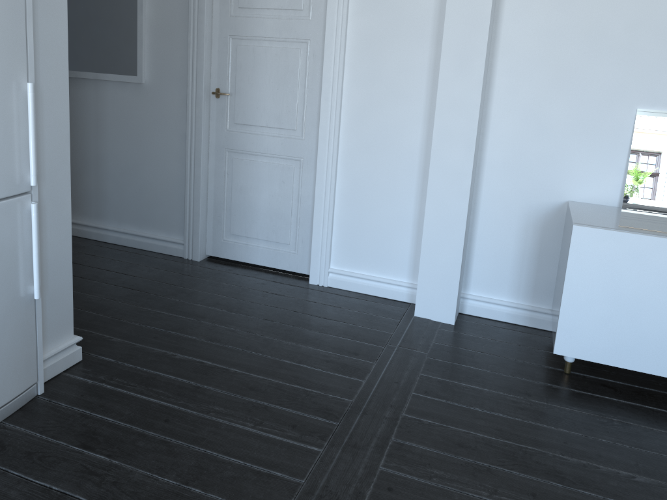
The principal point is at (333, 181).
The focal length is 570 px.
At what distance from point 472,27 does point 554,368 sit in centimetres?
171

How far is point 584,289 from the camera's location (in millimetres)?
2536

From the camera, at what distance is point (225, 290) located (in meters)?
3.39

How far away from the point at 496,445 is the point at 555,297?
42.4 inches

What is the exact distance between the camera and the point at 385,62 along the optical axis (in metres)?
3.24

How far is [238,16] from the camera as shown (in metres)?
3.56

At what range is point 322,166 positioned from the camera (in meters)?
3.44

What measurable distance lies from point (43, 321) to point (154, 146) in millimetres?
1746

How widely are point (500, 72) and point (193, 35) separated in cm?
188

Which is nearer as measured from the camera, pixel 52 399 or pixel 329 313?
pixel 52 399

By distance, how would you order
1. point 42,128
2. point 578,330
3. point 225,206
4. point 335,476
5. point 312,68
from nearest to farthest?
point 335,476, point 42,128, point 578,330, point 312,68, point 225,206

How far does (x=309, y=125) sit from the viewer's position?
11.5 ft

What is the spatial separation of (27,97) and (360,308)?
2032 mm

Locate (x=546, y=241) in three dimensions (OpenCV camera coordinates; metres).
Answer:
(1.15, 0.33, 3.10)

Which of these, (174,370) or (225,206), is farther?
(225,206)

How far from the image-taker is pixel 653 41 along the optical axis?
2782 mm

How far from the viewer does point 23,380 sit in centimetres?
214

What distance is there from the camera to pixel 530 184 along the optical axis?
10.1 feet

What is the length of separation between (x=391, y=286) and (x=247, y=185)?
112cm

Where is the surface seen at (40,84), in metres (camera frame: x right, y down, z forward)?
(-1.09, -0.36, 2.14)

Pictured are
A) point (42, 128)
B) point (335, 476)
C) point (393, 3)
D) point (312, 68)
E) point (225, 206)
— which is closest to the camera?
point (335, 476)

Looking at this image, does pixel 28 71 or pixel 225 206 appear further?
pixel 225 206

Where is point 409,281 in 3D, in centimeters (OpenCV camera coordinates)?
(45, 59, 340)
